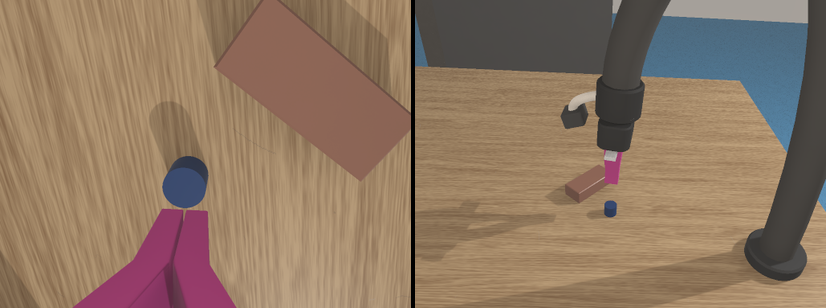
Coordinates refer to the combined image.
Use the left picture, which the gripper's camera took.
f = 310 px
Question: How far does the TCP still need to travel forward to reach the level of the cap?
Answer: 4.7 cm

